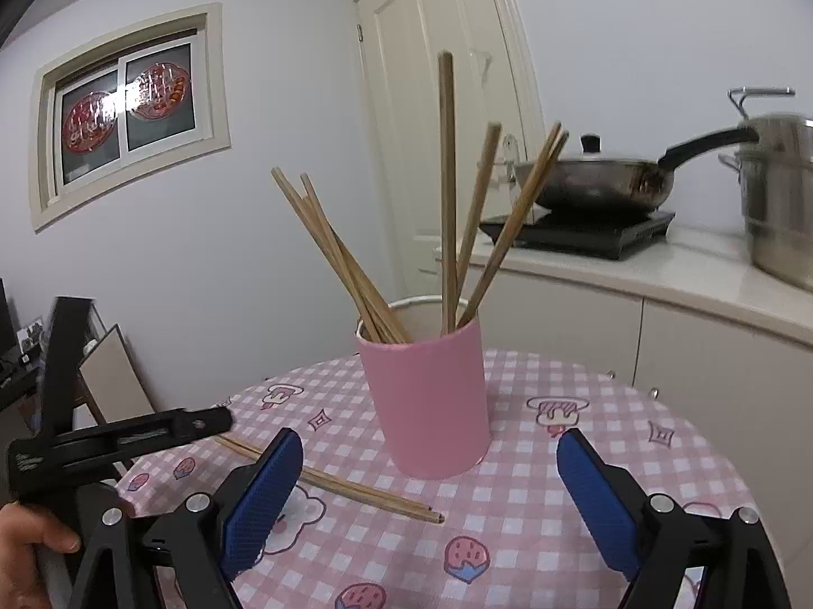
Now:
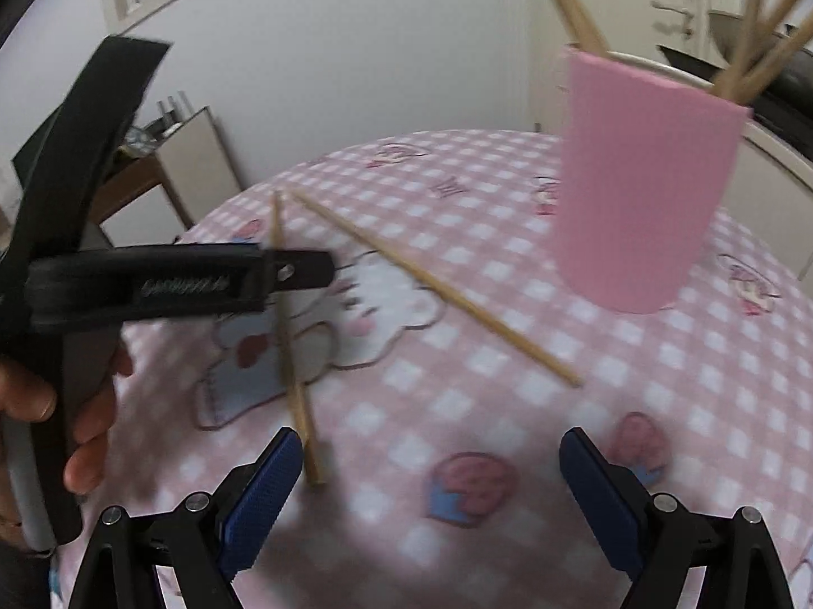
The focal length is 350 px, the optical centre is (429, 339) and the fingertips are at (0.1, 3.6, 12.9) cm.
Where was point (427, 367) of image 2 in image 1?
[321, 544]
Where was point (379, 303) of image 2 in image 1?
[286, 511]
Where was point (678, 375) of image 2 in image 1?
[489, 505]
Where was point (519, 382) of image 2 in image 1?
[378, 540]
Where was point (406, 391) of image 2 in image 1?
[313, 560]
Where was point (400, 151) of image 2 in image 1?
[282, 391]
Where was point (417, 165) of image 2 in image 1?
[296, 403]
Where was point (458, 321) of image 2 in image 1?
[335, 514]
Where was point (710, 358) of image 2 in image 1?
[516, 483]
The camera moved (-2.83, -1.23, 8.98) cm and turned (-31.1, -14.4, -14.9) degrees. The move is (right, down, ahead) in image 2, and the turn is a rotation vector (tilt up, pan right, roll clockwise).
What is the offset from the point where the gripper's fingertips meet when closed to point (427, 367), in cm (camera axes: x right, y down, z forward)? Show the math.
Same point in image 1: (321, 544)
Lens distortion: too large to triangulate
Depth by eye ≈ 13.4 cm
Right of the camera = (x − centre x) × depth / focal length = (427 − 429) × 13.4 / 350 = -0.1 cm
Down from the camera = (y − centre y) × depth / focal length = (367 − 339) × 13.4 / 350 = 1.1 cm
From the fingertips = (right, down, depth) − fingertips = (-0.1, 1.1, 13.4) − (0.1, 3.6, 12.9) = (-0.2, -2.5, 0.5) cm
Would closing now pinch that exact spot? no
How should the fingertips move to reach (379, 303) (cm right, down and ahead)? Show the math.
Same point in image 1: (286, 511)
Lens distortion: too large to triangulate
Depth by eye ≈ 15.7 cm
Right of the camera = (x − centre x) × depth / focal length = (379 − 429) × 15.7 / 350 = -2.2 cm
Down from the camera = (y − centre y) × depth / focal length = (303 − 339) × 15.7 / 350 = -1.6 cm
From the fingertips = (right, down, depth) − fingertips = (-2.2, -1.6, 15.7) − (0.1, 3.6, 12.9) = (-2.3, -5.2, 2.8) cm
Would closing now pinch that exact spot? no
